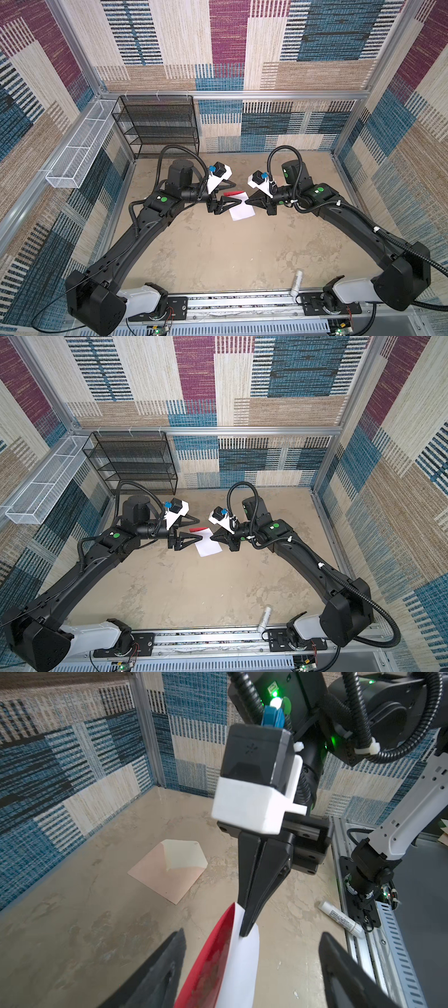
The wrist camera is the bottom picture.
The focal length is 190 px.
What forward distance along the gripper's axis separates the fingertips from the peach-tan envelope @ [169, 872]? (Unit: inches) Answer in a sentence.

The axial distance from the jaws to the peach-tan envelope @ [169, 872] is 13.3 inches.

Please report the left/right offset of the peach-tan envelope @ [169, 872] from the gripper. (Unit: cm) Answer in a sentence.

The lateral move that lines the hand up with the peach-tan envelope @ [169, 872] is 20.4 centimetres to the left.

